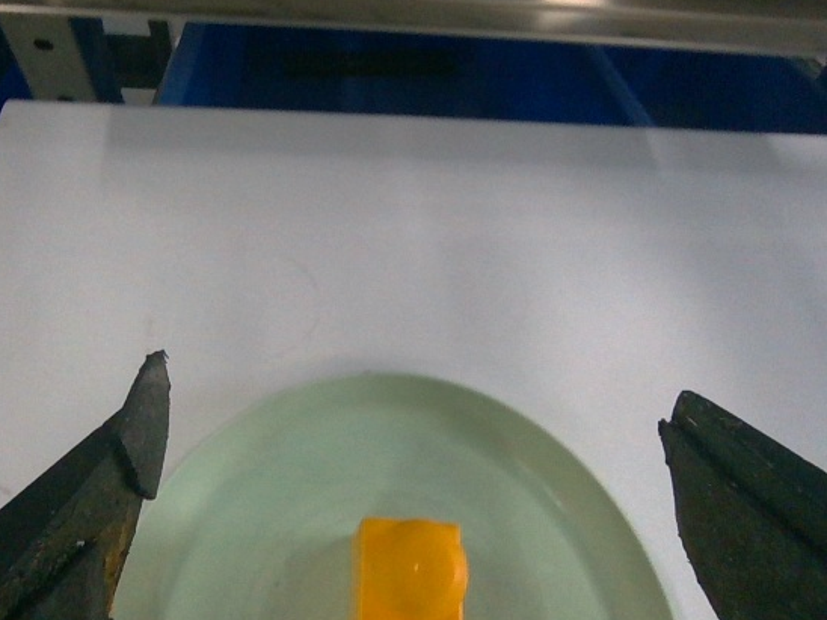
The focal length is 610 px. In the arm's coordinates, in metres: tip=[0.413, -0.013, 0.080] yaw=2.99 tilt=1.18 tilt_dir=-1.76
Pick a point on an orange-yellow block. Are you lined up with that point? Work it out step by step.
Orange-yellow block: at (409, 560)
Spot straight below the gripper: (373, 553)
Offset right in the image ≈ 0.010 m
Offset up in the image ≈ -0.002 m
Image right, in the arm's axes = (cos(yaw), sin(yaw)) = (cos(2.99), sin(2.99)) = (-0.989, 0.151)
Image up, in the arm's axes = (-sin(yaw), cos(yaw)) = (-0.151, -0.989)
Move = offset right · image right + offset up · image up = 0.010 · (-0.989, 0.151) + (-0.002) · (-0.151, -0.989) = (-0.010, 0.003) m
Goal = tip + move = (0.413, -0.013) + (-0.010, 0.003) = (0.403, -0.010) m
Distance to move = √((-0.010)² + 0.003²) = 0.010 m
Lined up (within 0.02 m)? 0.010 < 0.02, so yes
